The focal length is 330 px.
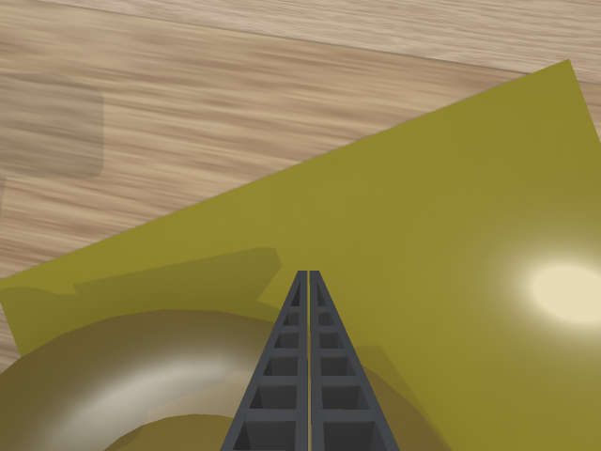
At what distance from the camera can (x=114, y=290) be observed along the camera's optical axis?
0.462ft

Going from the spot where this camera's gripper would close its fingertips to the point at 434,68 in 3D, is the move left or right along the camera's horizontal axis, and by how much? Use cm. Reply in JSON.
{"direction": "right", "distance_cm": 5.1}

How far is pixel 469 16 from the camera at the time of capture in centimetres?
71.2

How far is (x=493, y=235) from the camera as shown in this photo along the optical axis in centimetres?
13.0

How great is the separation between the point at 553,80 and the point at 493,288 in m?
0.084

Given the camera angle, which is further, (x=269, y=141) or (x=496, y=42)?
(x=496, y=42)

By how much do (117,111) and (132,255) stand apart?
0.204ft

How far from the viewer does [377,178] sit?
13.2 centimetres

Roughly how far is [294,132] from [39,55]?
0.382 ft

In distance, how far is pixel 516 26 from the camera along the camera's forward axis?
0.706m

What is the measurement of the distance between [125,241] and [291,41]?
0.109 meters

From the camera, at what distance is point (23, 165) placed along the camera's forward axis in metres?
0.144

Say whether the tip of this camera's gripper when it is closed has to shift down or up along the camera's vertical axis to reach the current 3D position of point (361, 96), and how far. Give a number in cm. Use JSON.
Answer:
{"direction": "up", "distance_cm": 7.1}

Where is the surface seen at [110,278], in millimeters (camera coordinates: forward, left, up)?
(141, 82, -23)

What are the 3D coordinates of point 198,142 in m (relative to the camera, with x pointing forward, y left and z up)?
(0.138, 0.043, 0.035)

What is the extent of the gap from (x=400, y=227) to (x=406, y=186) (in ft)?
0.055

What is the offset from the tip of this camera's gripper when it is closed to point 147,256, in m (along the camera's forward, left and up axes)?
(0.026, 0.068, 0.005)

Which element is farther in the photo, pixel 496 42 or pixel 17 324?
pixel 496 42

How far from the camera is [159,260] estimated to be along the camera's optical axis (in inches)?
5.48

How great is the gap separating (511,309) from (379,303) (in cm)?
5.2

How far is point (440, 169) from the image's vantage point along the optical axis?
0.130 m

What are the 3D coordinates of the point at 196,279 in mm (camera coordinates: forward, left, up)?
(138, 44, -23)

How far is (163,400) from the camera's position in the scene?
0.133 meters

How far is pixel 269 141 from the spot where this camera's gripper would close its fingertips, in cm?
6.0
